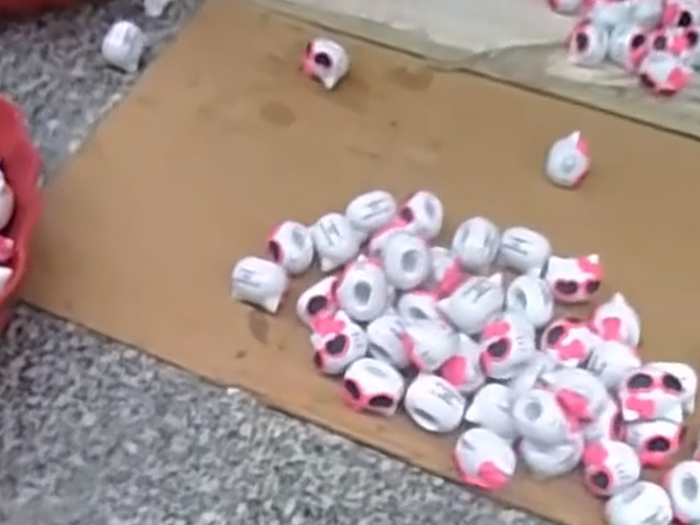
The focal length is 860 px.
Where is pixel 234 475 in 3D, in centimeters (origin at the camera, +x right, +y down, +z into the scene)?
(-4.9, 9.1, 36.8)

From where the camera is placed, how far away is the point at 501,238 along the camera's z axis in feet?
1.386

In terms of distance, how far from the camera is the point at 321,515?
1.186ft

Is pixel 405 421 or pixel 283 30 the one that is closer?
pixel 405 421

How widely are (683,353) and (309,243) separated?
0.187m

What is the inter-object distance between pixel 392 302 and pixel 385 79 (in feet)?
0.542

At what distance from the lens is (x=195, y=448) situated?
0.374 metres

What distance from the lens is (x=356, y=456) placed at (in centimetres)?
37.8

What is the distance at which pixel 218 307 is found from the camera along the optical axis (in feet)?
1.349

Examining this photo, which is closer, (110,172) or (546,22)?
(110,172)

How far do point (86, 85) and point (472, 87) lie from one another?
22.1 centimetres

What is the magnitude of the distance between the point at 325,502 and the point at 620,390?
13.5cm

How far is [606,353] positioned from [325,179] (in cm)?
17.4

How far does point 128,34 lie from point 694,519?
15.03 inches

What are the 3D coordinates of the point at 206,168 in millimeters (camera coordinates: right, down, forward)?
(-75, -49, 457)

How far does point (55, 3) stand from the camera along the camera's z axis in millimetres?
504

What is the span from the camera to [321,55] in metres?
0.485

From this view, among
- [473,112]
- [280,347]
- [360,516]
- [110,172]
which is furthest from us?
[473,112]

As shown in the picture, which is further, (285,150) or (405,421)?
(285,150)

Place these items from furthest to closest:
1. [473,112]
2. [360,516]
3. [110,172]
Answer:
[473,112] → [110,172] → [360,516]

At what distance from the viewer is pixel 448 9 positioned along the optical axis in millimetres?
530

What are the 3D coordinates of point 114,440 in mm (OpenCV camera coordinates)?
(-102, 77, 374)

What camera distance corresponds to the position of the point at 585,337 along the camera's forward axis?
38.7 cm
